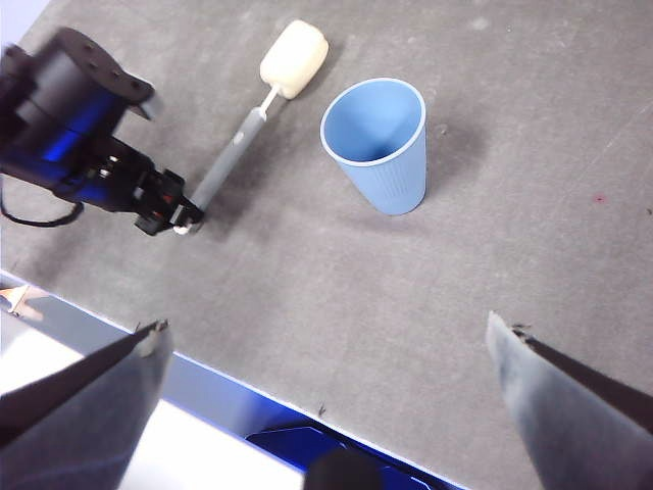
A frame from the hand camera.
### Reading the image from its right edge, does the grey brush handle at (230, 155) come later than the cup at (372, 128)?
yes

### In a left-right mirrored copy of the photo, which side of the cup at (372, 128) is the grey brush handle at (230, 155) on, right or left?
right

